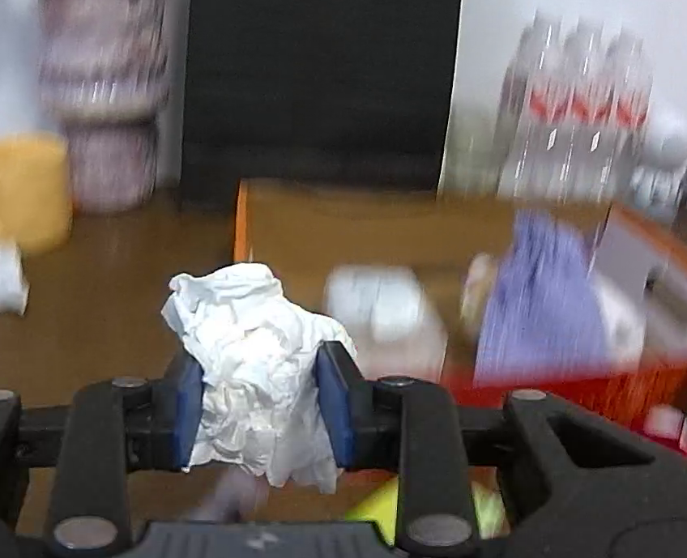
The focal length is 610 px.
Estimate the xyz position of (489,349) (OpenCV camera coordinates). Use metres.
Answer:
(0.086, 0.042, 0.348)

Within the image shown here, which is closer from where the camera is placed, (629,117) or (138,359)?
(138,359)

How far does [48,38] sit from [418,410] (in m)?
0.526

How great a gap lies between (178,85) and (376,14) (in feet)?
0.735

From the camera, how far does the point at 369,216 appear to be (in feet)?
1.533

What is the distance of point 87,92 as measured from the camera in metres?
0.492

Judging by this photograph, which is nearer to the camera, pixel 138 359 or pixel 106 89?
pixel 138 359

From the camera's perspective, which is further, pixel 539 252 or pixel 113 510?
pixel 539 252

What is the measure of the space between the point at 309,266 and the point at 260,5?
0.238m

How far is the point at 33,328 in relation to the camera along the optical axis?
371 mm

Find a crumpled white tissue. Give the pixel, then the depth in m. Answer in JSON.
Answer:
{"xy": [256, 354], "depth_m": 0.145}

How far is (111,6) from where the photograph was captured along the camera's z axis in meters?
0.464

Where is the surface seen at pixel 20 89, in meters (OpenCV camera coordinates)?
(-0.365, -0.211, 0.594)

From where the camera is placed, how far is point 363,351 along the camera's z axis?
340 mm

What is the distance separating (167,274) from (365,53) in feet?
0.881

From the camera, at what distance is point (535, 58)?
0.642 meters

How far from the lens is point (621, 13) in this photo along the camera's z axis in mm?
662

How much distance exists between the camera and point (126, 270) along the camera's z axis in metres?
0.458
